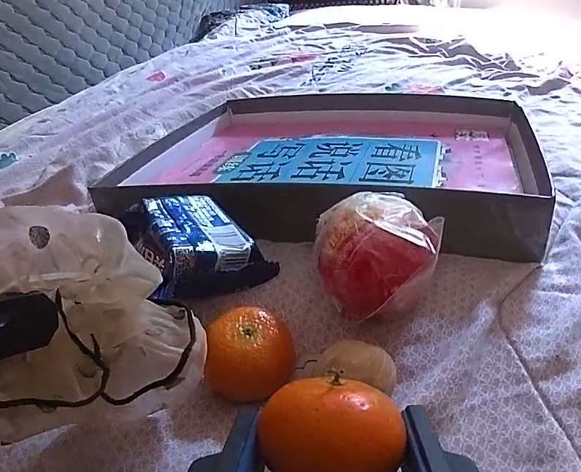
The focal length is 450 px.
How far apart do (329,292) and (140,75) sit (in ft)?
2.502

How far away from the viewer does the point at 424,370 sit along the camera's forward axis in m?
0.167

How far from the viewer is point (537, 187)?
0.808 feet

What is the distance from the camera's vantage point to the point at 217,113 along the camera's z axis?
1.527 ft

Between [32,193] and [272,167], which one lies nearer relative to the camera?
[272,167]

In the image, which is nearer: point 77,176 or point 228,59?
point 77,176

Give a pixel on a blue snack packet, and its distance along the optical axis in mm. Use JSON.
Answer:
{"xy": [194, 238], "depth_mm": 204}

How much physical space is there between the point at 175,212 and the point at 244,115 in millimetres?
289

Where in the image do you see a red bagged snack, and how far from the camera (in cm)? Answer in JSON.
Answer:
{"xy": [374, 261], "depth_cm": 16.4}

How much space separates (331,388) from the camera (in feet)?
0.340

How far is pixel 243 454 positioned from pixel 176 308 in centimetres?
7.2

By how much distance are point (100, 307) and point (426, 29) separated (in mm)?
954

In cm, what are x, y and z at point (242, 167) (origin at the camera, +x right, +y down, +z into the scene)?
(-4.0, -5.7, 36.5)

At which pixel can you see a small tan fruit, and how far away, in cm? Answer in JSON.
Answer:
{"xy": [360, 366], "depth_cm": 15.0}

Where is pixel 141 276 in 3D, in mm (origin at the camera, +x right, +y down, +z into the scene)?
(-51, 13, 146)

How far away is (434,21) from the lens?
1.051 m

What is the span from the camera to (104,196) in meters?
0.299

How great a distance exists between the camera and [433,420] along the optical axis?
14.5 centimetres

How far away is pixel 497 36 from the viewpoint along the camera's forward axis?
2.673ft

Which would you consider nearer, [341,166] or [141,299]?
[141,299]
